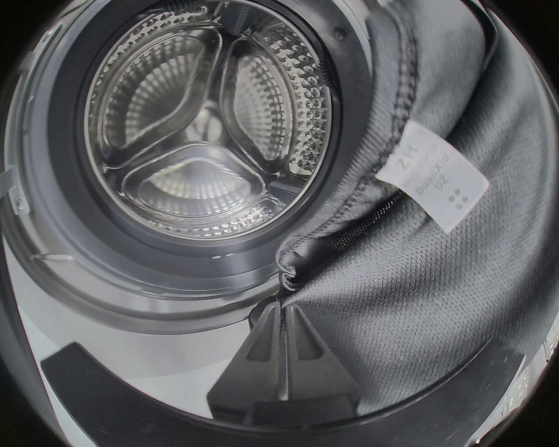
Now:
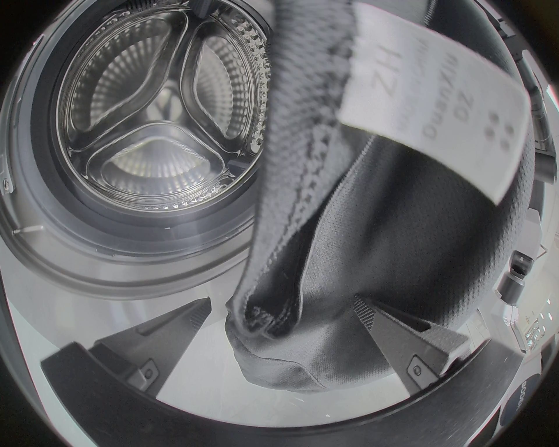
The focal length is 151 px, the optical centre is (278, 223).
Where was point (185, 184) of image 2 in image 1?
[225, 205]
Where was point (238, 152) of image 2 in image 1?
[278, 173]
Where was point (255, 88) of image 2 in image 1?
[293, 109]
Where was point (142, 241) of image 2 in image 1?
[194, 276]
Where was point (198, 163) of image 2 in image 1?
[237, 185]
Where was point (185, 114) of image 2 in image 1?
[226, 136]
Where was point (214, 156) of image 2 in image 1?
[254, 178]
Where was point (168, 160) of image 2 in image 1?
[207, 181]
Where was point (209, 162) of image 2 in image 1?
[249, 183]
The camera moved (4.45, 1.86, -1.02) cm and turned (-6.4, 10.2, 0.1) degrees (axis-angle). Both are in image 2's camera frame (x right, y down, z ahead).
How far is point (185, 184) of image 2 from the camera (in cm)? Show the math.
Same point in image 1: (225, 205)
Lens distortion: too large to triangulate
Depth ≈ 40.0 cm
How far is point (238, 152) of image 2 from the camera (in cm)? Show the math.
Same point in image 1: (278, 173)
Lens distortion: too large to triangulate
Depth ≈ 45.4 cm
